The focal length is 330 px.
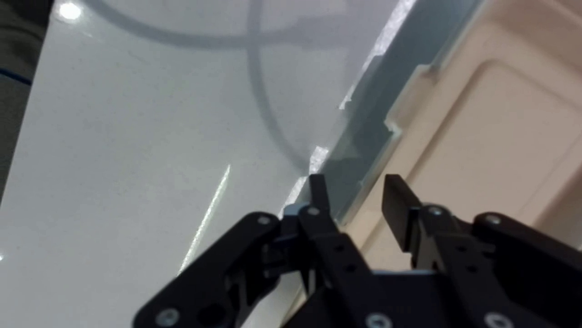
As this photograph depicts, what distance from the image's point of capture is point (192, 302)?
8.2 centimetres

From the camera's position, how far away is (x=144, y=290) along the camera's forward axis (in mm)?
208

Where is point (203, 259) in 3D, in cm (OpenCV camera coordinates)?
(-2.6, 2.8, 9.8)

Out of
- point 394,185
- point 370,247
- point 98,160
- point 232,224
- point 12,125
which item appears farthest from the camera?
point 12,125

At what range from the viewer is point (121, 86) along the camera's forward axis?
0.164 meters

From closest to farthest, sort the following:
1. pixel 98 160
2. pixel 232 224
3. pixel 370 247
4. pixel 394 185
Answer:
pixel 394 185
pixel 98 160
pixel 232 224
pixel 370 247

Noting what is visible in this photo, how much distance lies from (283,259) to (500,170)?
0.164m

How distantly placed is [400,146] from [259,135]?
0.082 metres

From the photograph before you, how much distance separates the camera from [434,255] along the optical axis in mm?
102

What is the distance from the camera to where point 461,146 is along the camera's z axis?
0.200m

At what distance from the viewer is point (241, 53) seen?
164 millimetres

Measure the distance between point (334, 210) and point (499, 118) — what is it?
0.112m

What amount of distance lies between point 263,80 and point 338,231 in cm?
9.2

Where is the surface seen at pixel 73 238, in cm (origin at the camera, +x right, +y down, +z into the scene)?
(-12.5, 4.2, 19.0)

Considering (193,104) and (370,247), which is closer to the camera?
(193,104)

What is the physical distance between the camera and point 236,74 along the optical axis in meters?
0.168

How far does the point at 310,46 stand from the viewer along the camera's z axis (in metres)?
0.166

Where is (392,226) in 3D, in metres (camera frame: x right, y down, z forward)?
(0.047, 0.029, 0.159)

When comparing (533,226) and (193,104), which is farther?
(533,226)

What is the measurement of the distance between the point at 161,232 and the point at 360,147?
12.6 cm

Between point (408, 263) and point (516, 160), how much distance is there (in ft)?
0.308

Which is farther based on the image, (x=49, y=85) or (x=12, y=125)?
(x=12, y=125)

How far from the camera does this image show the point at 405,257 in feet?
0.730
